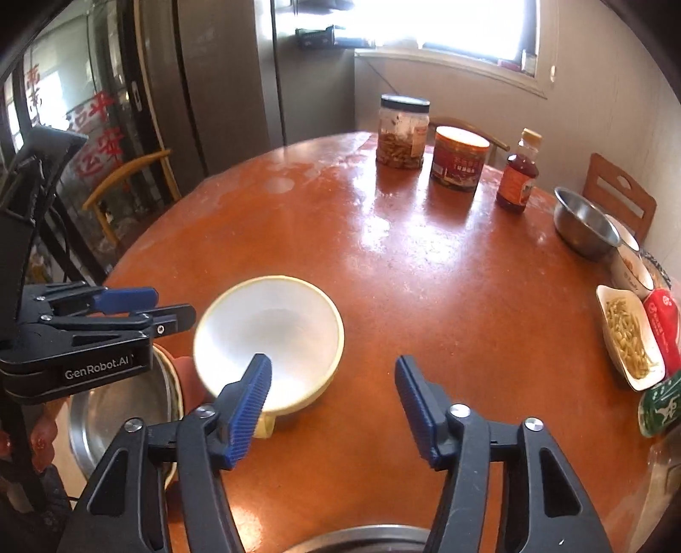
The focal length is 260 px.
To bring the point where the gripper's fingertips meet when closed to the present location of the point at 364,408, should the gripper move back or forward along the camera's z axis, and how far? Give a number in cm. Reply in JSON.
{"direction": "forward", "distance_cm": 6.4}

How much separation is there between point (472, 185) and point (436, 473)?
1.463 feet

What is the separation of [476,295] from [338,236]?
0.592 feet

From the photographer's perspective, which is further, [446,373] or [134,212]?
[134,212]

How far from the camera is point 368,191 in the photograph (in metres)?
0.399

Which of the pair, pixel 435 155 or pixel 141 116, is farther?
pixel 141 116

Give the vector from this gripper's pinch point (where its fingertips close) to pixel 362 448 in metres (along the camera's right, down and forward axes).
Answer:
(0.019, 0.082, 0.043)

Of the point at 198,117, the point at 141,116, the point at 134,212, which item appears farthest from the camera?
the point at 134,212

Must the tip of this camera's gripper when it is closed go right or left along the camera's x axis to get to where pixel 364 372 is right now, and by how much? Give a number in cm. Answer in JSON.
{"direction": "right", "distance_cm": 2.3}

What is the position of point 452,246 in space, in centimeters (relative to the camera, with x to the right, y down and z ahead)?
(15.0, -5.8, 31.3)

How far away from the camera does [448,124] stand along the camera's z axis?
927 millimetres

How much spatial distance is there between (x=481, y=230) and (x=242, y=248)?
0.335 metres

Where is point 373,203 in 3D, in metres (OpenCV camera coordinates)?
(0.057, -0.132, 0.376)

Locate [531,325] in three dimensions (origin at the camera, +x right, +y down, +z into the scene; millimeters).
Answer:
(219, 38, 233)

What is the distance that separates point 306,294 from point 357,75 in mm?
1329

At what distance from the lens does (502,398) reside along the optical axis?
0.612 ft

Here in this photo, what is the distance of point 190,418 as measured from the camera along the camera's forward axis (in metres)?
0.066

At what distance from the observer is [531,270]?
0.939 ft

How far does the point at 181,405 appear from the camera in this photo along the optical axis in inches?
5.96

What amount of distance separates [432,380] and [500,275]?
0.564ft

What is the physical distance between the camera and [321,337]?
0.212 metres

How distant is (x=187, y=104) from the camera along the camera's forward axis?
81.1cm

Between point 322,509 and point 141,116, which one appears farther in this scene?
point 141,116

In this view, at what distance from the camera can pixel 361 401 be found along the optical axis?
196 mm

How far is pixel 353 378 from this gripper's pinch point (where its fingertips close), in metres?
0.089

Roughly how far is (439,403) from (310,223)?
0.999ft

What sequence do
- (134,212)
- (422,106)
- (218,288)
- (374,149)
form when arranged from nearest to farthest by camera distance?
(218,288), (422,106), (374,149), (134,212)
